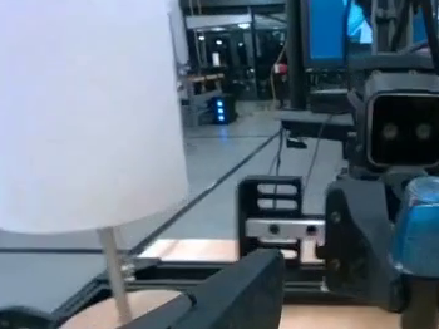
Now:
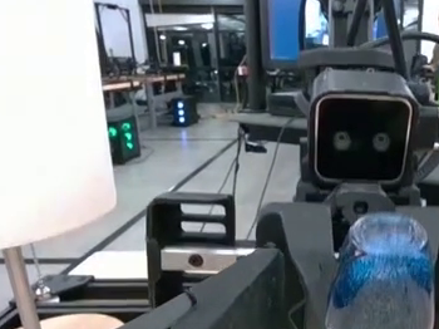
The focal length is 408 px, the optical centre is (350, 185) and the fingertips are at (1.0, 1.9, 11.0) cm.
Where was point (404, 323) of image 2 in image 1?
out of view
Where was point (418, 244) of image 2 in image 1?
out of view
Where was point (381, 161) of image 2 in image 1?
[424, 148]
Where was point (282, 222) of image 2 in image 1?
[345, 196]
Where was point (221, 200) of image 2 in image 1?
[292, 180]
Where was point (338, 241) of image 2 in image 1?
[391, 212]
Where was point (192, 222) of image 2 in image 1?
[267, 200]
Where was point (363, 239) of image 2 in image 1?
[417, 192]
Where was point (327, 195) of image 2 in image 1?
[379, 176]
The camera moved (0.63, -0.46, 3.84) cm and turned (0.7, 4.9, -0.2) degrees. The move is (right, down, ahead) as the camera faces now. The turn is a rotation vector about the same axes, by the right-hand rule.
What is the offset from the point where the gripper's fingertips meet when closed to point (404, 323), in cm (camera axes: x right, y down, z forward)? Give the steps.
Match in image 1: out of view, so can't triangulate
Depth by eye ~ 9.0 cm
Right of the camera = (x - centre x) * depth / focal length = (404 - 350) * 9.0 / 408 = 1.2 cm
Down from the camera = (y - centre y) * depth / focal length = (323 - 185) * 9.0 / 408 = 3.0 cm
From the fingertips = (right, down, depth) - fingertips = (1.2, 3.0, 9.0) - (1.0, 1.9, 11.0) = (0.2, 1.1, -2.0) cm
Between the fingers? yes
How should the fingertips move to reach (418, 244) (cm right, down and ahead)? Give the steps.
Match in image 1: out of view, so can't triangulate
Depth by eye ~ 9.1 cm
Right of the camera = (x - centre x) * depth / focal length = (418 - 350) * 9.1 / 408 = 1.5 cm
Down from the camera = (y - centre y) * depth / focal length = (244 - 185) * 9.1 / 408 = 1.3 cm
From the fingertips = (right, down, depth) - fingertips = (1.5, 1.3, 9.1) - (1.0, 1.9, 11.0) = (0.5, -0.6, -1.9) cm
Between the fingers? maybe
